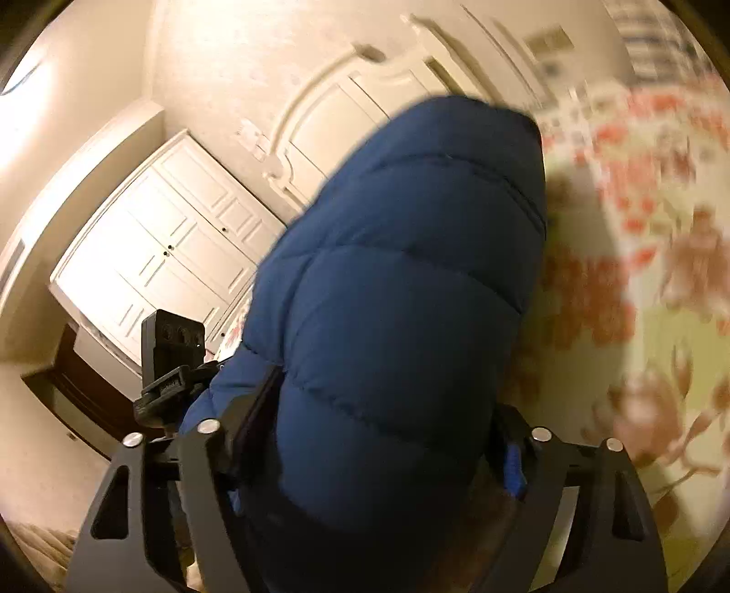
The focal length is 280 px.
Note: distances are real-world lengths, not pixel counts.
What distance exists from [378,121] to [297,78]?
1.676ft

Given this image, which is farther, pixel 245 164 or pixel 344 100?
pixel 245 164

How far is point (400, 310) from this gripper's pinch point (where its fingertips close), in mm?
62

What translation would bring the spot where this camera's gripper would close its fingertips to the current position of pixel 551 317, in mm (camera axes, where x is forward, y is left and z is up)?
(14, -111, 28)

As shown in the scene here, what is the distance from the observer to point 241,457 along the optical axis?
6.5cm

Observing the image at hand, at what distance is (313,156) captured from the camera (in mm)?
1451

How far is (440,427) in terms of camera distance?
0.235 feet

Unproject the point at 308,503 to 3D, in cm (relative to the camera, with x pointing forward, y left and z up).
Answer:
(6.1, 1.5, -5.4)

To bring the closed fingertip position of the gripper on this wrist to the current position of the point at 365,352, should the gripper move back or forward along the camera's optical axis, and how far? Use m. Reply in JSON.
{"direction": "back", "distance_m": 0.053}

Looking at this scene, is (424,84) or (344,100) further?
(344,100)

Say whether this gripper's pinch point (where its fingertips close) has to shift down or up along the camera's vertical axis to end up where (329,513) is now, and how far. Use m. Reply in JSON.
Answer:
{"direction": "down", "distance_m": 0.019}

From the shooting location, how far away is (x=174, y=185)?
180.7cm

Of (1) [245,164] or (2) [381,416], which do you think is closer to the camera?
(2) [381,416]

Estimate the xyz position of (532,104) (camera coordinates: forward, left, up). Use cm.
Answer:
(68.6, -59.6, 71.2)

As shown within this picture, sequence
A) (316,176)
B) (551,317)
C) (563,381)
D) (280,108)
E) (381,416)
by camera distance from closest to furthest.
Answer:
(381,416), (563,381), (551,317), (280,108), (316,176)

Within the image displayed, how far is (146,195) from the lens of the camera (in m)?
1.665

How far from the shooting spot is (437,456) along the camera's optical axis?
0.069 meters

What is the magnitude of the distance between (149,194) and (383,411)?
2.566 meters

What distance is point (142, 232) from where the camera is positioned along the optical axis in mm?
1652

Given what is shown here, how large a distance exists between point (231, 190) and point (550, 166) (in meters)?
2.444

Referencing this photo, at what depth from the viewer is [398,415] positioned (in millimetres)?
71

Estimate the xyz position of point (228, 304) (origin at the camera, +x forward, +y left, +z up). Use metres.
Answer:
(2.045, 1.077, -0.011)

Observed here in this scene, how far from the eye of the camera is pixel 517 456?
63 millimetres

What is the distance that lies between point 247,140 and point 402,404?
83.76 inches

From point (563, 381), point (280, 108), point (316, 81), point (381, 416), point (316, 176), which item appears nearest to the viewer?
point (381, 416)

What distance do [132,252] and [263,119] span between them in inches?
54.99

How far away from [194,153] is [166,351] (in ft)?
8.254
